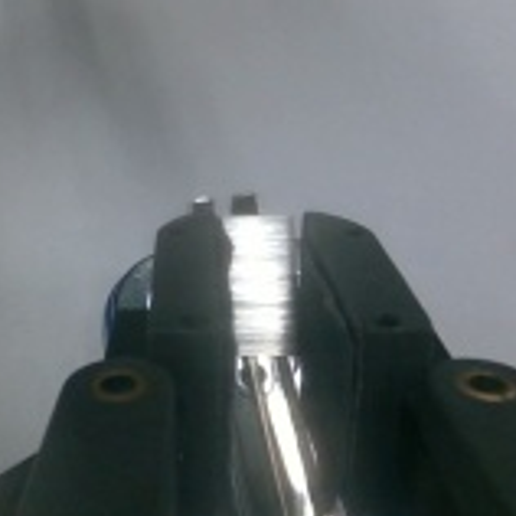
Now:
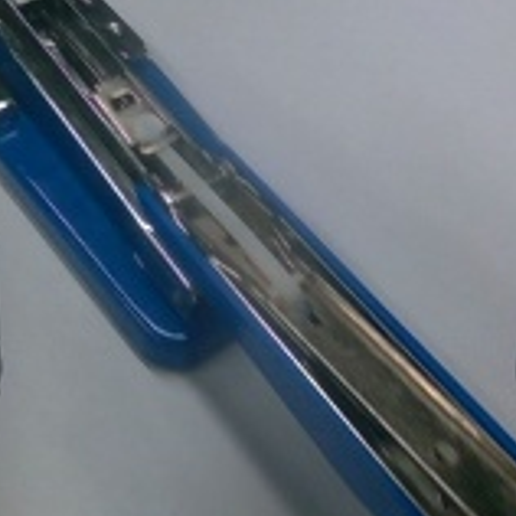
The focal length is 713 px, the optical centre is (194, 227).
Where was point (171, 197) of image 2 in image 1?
out of view
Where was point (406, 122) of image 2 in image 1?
out of view
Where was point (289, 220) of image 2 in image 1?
out of view
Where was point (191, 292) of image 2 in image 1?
out of view
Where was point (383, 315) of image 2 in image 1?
out of view
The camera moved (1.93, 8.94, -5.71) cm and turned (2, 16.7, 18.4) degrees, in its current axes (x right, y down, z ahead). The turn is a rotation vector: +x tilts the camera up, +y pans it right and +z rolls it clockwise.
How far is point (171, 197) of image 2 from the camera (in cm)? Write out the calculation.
Match in image 1: out of view, so can't triangulate
Depth: about 15.8 cm
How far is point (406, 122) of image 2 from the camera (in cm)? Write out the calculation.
Match in image 1: out of view, so can't triangulate
Depth: about 21.8 cm
